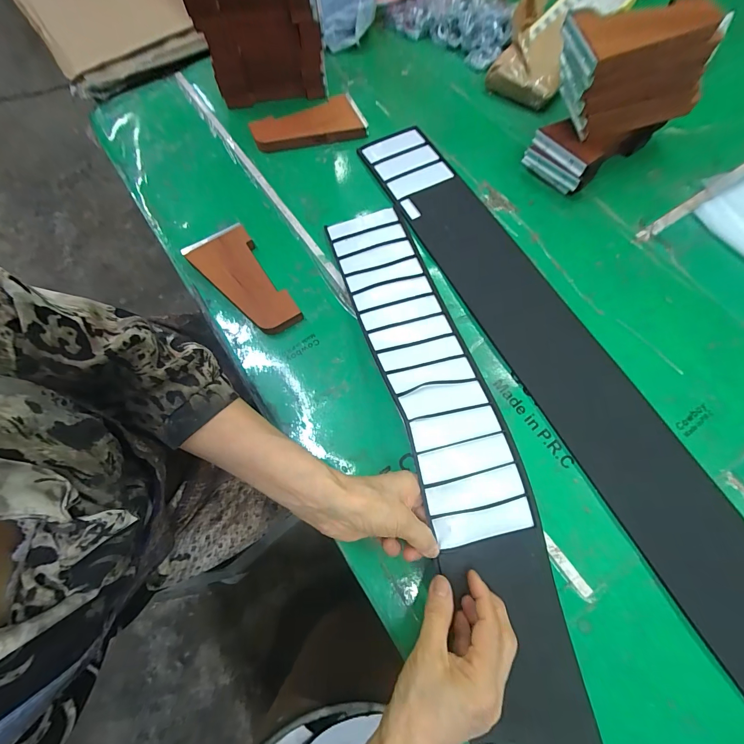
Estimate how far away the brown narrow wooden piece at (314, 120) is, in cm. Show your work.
Endpoints: (251, 134), (362, 114)
Physical size ≈ 16.0 cm
Apparent size = sqrt((362 - 251)^2 + (134 - 114)^2) = 113 px
Focal length ≈ 350 px
Depth = focal length * physical size / apparent size = 350 * 16.0 / 113 = 49.6 cm
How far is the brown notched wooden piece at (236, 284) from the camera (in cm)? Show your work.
Endpoints: (209, 236), (275, 333)
Physical size ≈ 13.8 cm
Apparent size = sqrt((275 - 209)^2 + (333 - 236)^2) = 117 px
Depth = focal length * physical size / apparent size = 350 * 13.8 / 117 = 41.3 cm
